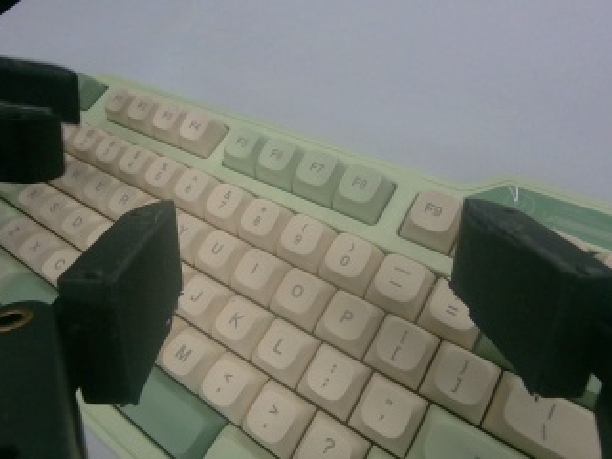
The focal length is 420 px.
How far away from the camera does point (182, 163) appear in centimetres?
19.1

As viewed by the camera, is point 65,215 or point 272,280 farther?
point 65,215

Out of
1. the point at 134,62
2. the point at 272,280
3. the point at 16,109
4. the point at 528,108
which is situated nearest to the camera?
the point at 16,109

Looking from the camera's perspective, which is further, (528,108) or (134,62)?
(134,62)

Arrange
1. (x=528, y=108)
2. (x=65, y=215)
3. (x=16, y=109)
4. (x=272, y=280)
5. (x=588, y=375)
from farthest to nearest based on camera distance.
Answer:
(x=528, y=108)
(x=65, y=215)
(x=272, y=280)
(x=16, y=109)
(x=588, y=375)

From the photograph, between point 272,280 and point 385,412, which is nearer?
point 385,412

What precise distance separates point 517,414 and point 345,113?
0.548ft

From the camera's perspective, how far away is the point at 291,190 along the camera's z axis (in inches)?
6.68

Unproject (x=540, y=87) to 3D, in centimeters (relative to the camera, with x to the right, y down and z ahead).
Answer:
(11.8, -7.2, 21.4)

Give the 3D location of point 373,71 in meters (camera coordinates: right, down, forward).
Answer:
(0.039, -0.092, 0.244)

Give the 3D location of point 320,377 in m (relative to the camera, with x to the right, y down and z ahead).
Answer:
(0.004, 0.045, 0.127)

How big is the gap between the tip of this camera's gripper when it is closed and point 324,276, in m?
0.035

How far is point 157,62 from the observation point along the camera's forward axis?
0.964 ft

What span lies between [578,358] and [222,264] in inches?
4.47

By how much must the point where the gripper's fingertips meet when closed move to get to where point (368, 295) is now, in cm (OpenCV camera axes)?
(1.7, 1.5, 2.7)

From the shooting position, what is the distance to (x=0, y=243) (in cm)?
18.7

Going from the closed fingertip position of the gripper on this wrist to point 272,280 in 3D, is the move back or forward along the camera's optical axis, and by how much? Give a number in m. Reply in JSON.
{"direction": "forward", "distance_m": 0.035}

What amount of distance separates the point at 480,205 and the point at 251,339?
0.084 metres

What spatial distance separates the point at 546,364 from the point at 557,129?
16.2cm

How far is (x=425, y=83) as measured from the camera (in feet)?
0.757

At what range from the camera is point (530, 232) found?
83 millimetres

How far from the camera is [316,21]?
28.2 centimetres

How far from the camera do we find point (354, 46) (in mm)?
260

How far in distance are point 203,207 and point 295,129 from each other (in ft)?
0.277

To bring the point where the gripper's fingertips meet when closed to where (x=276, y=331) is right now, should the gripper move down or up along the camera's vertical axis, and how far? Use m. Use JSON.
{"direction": "down", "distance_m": 0.028}

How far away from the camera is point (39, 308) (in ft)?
0.211

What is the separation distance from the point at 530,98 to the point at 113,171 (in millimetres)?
208
